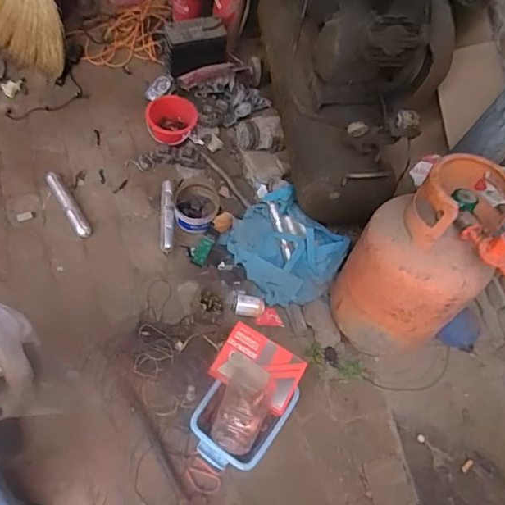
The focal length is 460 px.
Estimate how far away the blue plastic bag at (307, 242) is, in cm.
147.1
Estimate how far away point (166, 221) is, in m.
1.53
